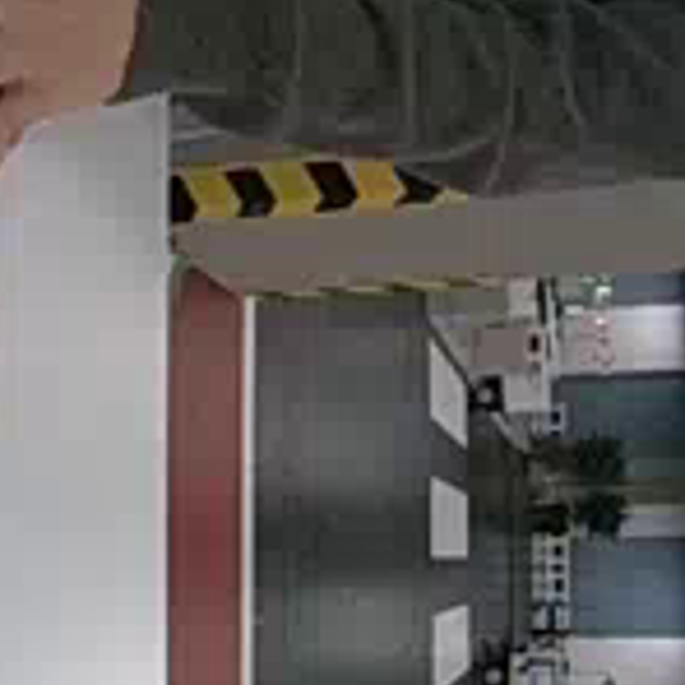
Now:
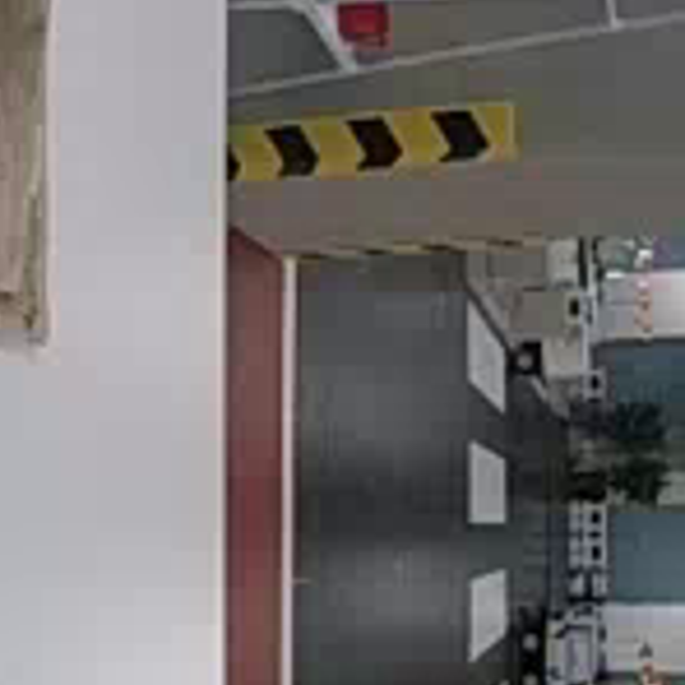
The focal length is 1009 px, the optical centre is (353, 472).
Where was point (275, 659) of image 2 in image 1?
out of view
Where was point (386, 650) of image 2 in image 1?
out of view
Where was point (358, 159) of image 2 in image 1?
[316, 201]
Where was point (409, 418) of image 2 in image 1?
[371, 455]
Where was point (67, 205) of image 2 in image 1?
[9, 281]
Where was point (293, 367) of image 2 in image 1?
[254, 406]
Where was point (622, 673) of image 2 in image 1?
out of view
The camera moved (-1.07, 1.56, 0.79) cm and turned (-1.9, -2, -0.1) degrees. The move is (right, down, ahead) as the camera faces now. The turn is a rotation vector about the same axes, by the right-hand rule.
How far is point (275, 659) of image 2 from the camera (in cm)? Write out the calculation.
Same point in image 1: out of view, so can't triangulate
Estimated depth ≈ 305.9 cm
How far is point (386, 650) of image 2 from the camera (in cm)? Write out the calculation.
Same point in image 1: out of view, so can't triangulate
Estimated depth ≈ 440.7 cm
